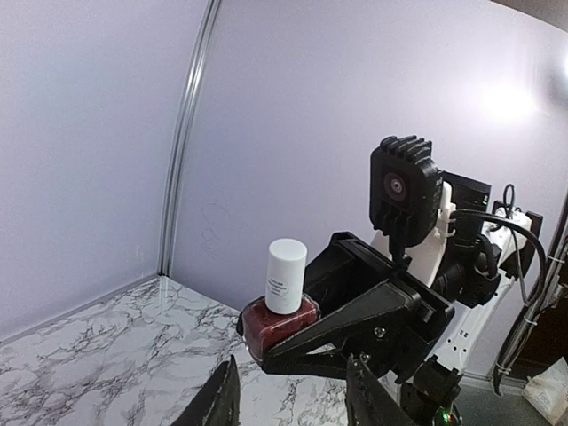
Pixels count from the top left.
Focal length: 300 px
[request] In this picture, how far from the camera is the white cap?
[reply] 0.119 m.
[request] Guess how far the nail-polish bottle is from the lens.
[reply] 0.133 m.
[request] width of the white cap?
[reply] 0.015 m.
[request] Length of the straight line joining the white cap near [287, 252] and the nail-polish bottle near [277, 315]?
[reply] 0.034 m.
